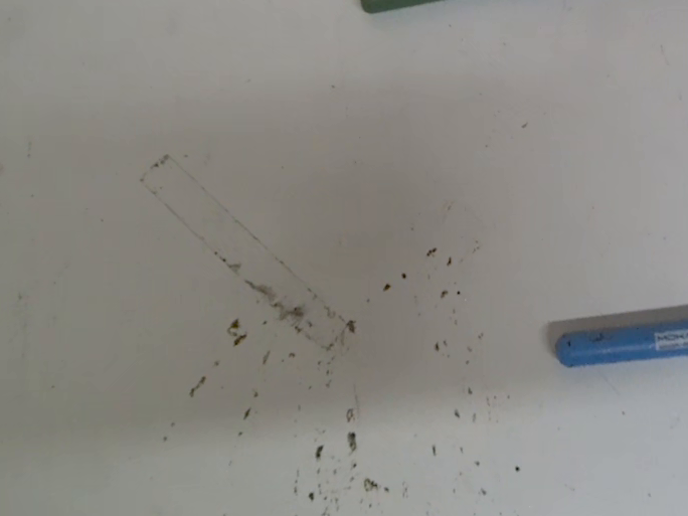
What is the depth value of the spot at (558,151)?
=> 8.8 inches
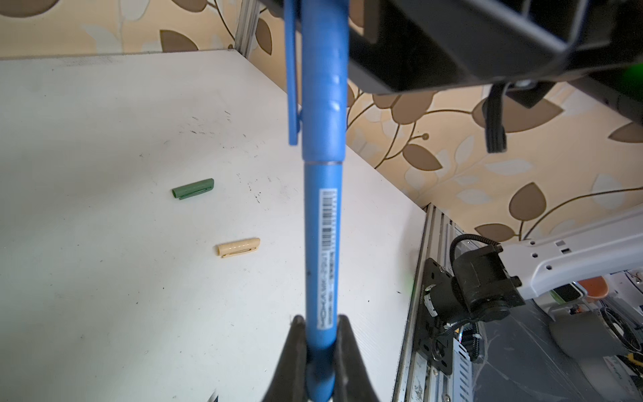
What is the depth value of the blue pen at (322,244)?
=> 2.6 inches
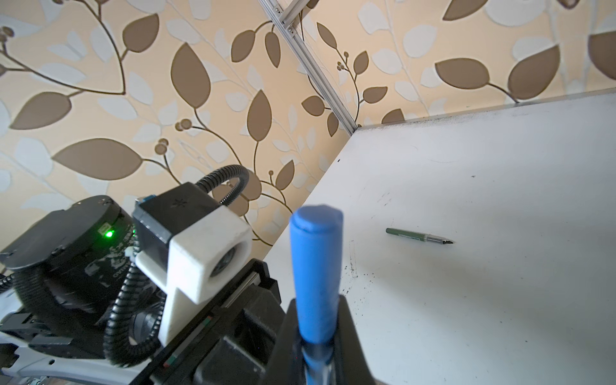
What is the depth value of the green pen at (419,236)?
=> 15.3 inches
